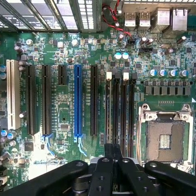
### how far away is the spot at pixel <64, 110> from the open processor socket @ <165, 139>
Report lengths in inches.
5.5 inches

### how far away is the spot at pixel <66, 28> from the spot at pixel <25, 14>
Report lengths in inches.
2.0 inches

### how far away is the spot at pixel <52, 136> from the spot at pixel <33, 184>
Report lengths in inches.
5.4 inches

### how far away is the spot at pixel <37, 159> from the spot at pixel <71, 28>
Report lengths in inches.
6.9 inches

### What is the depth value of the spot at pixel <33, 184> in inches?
3.1 inches

